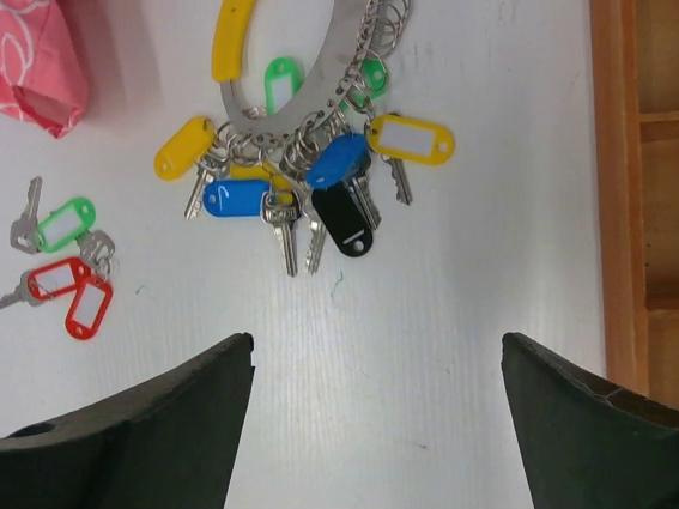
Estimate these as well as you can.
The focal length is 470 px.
- After rotating the image 180 degrees, would the yellow tag located at [402, 138] be shown higher than the red tag located at [94, 294]?
- No
- Sorting by position in the frame with the lowest in the image listed first, which of the yellow tag located at [402, 138] or the red tag located at [94, 294] comes first?
- The red tag
- If a robot used the yellow tag located at [402, 138]'s position as its estimate of where the red tag located at [94, 294] is, which way would that estimate be off in the image, left or right?
- Right
- Would shifting the gripper slightly rightward, as seen by the camera, bring it nearer to the red tag located at [94, 294]?
- No
- Which side of the yellow tag located at [402, 138] is the green tag located at [73, 218] not on, right or left?
- Right
